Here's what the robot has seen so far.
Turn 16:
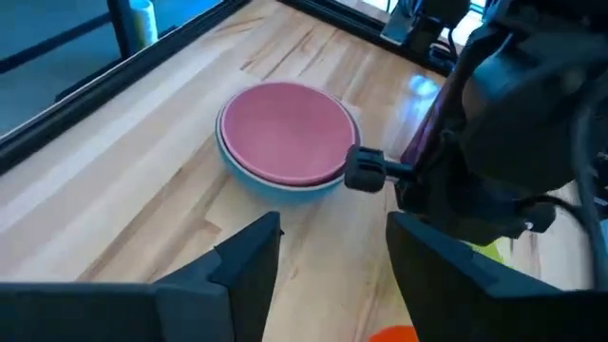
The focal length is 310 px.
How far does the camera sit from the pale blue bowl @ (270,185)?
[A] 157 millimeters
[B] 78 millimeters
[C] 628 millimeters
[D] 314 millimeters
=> [D]
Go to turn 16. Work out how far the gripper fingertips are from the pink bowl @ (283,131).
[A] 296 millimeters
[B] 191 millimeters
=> [A]
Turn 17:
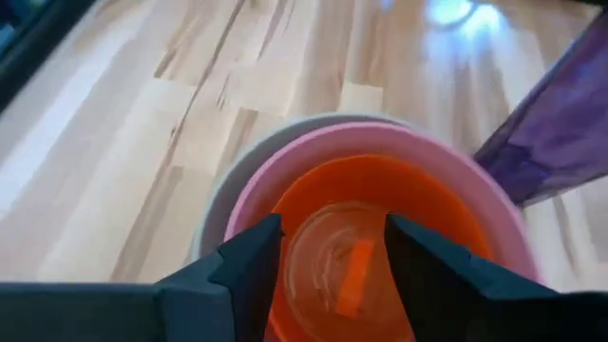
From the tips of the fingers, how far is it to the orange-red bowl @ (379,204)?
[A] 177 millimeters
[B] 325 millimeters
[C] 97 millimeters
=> [C]
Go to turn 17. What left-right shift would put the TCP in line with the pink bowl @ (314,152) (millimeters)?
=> 6 millimeters left
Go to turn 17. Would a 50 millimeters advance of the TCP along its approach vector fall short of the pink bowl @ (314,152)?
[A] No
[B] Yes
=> [B]
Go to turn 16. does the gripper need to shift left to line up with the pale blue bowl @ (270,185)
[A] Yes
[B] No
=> [A]
